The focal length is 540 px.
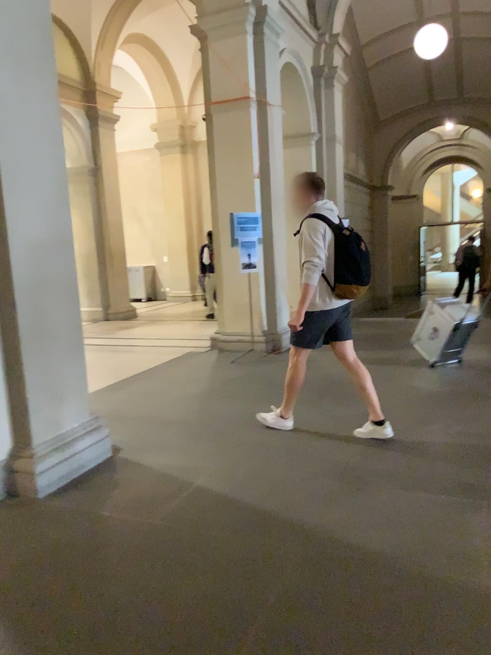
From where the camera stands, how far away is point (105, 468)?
3588mm

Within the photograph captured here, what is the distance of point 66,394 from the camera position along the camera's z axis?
3539mm

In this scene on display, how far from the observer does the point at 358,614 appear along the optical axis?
206cm

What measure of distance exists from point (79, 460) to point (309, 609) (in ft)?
6.29

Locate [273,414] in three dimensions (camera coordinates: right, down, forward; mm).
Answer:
(211, 691, 4223)

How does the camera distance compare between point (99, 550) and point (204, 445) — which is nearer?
point (99, 550)

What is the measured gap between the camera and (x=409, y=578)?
2.26 meters

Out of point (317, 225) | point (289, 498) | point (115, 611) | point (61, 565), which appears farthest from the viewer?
point (317, 225)

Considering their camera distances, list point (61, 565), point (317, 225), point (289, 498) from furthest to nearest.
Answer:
point (317, 225)
point (289, 498)
point (61, 565)

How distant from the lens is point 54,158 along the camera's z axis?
333 centimetres

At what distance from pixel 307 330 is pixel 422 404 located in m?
1.36

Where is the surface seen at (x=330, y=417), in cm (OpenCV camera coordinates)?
(68, 74, 440)

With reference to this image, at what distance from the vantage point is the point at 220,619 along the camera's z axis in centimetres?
207

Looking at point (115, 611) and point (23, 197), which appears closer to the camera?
point (115, 611)

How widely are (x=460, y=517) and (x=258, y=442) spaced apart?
5.06ft

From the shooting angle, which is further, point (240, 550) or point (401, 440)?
point (401, 440)

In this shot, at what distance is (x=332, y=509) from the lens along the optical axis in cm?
287

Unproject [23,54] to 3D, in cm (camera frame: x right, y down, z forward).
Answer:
(-131, -159, 317)

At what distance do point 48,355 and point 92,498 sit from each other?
922 mm

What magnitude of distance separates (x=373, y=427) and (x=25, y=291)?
97.2 inches

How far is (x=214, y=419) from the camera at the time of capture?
14.6 ft

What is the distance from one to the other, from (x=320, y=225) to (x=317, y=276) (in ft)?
1.14

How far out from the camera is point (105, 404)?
490cm
